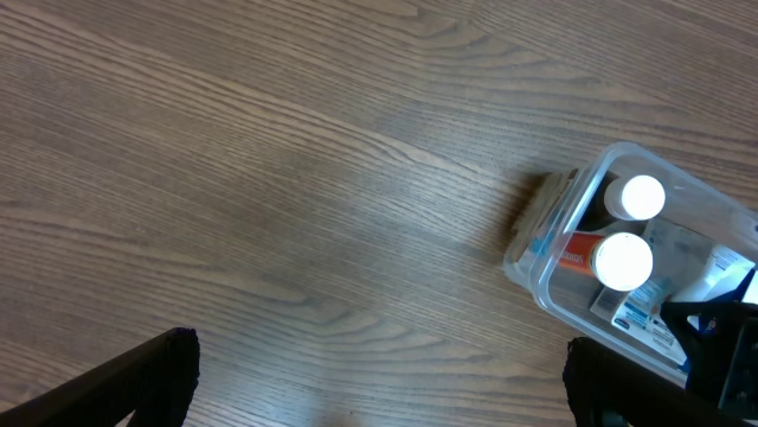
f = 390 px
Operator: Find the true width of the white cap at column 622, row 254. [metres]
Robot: Around 0.035 meters.
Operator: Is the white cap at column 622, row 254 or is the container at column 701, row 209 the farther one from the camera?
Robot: The container.
